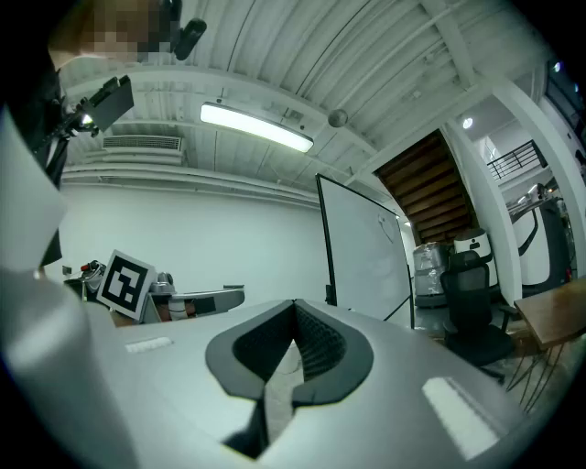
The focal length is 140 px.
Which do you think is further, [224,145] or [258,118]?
[224,145]

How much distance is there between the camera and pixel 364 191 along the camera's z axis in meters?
2.71

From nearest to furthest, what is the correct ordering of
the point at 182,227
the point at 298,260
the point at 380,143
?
the point at 380,143, the point at 182,227, the point at 298,260

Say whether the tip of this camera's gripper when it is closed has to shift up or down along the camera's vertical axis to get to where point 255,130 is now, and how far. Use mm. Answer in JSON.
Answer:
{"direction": "up", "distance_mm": 1053}

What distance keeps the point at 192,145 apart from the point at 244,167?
0.84 meters

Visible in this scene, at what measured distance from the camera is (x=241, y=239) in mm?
2115

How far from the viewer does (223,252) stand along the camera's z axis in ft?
6.38

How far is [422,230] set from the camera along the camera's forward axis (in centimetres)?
224.9

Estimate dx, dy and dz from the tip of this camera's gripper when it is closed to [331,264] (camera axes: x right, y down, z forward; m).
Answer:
(0.169, 0.081, 0.468)

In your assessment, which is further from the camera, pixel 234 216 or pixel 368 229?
pixel 234 216

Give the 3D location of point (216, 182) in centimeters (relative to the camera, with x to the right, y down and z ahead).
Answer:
(-112.7, -73.4, 179.1)

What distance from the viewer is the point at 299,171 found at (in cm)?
227.4

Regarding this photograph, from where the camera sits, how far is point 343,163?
82.17 inches

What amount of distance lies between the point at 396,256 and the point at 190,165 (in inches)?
116.57

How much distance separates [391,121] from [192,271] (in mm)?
3344

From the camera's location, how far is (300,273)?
2.39 m

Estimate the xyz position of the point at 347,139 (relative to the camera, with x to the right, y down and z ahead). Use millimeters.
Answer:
(740, -1301, 1639)

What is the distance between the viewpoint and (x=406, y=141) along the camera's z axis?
1.28 m

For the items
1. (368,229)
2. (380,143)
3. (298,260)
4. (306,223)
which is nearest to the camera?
(368,229)

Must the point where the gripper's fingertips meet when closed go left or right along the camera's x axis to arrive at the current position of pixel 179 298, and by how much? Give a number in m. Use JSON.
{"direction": "left", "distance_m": 0.125}

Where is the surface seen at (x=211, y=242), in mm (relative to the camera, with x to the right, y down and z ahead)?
(-1253, 137, 1902)

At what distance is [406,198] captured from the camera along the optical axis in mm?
2089

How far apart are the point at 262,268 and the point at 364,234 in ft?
5.63

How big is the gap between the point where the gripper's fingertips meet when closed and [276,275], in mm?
2193

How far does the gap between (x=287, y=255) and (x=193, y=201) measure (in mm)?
1822

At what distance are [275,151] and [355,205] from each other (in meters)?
1.55

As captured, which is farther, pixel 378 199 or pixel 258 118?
pixel 378 199
